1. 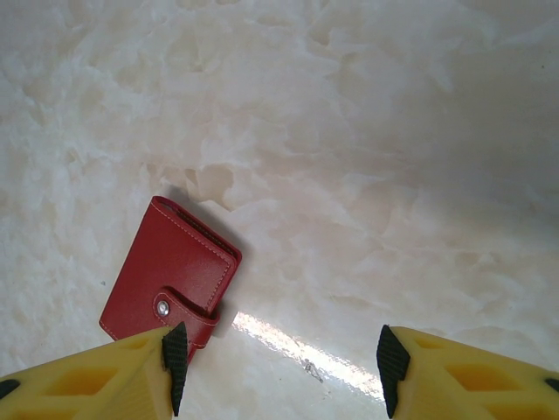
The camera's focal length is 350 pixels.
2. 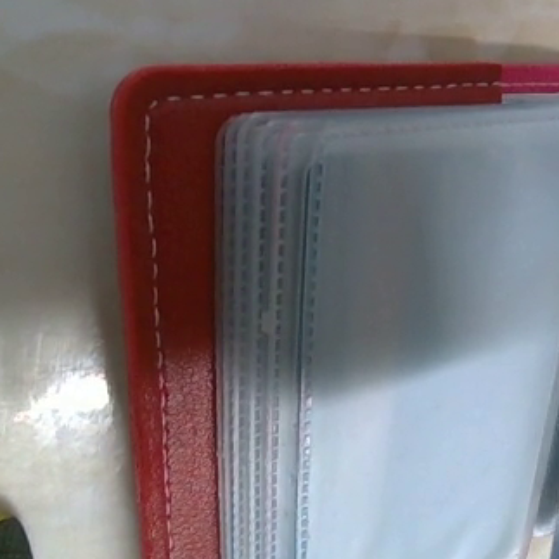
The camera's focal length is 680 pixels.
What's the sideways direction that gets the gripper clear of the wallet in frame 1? Right
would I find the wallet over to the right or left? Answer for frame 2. Right
